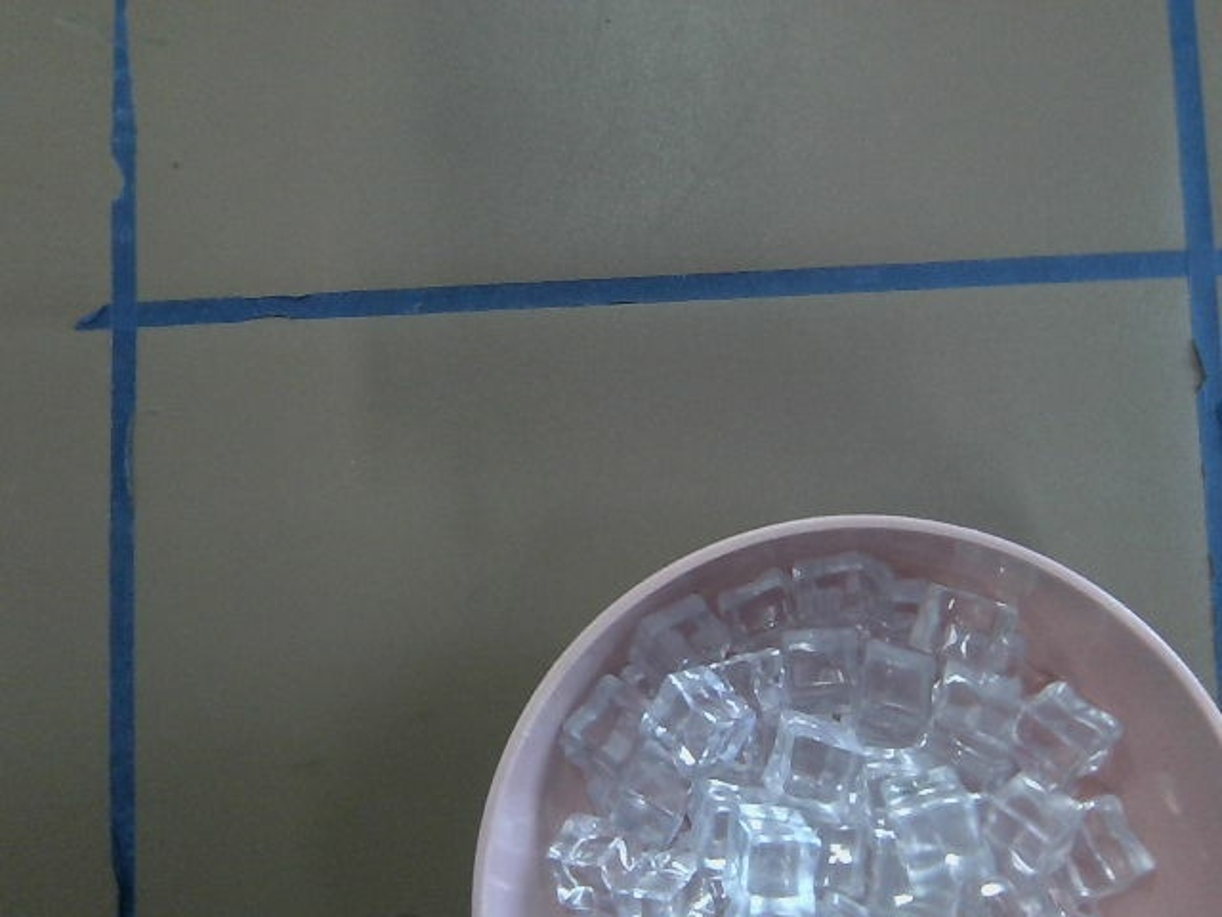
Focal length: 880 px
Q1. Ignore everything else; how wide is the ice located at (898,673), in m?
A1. Approximately 0.020m.

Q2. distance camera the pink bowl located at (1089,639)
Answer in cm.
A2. Around 24.6cm.

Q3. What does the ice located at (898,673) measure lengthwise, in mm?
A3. Approximately 29mm.

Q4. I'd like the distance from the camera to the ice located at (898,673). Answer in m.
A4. The depth is 0.266m.

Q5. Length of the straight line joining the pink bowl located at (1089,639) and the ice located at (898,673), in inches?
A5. It's about 2.1in.

